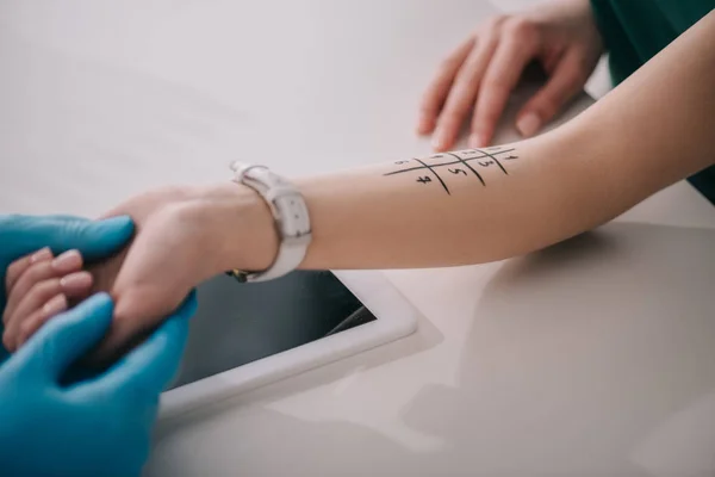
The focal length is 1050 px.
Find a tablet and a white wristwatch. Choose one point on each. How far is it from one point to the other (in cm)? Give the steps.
Tablet: at (283, 330), depth ≈ 58.7 cm
White wristwatch: at (283, 220), depth ≈ 56.5 cm
Offset across the image ≈ 6.2 cm
Depth offset = 58.7 - 56.5 = 2.2 cm
Total distance = sqrt(offset across the image^2 + depth offset^2) = sqrt(6.2^2 + 2.2^2) = 6.6 cm
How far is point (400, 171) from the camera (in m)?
0.62
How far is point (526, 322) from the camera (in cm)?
59.6
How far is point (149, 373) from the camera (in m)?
0.50
